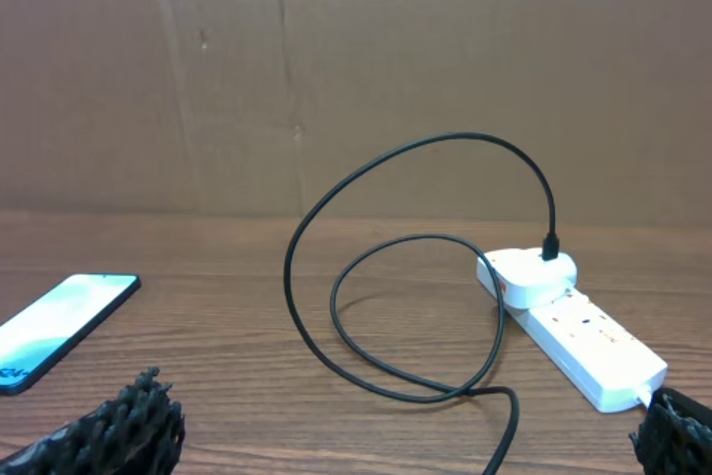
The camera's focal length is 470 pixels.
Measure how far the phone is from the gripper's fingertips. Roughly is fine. 424 mm
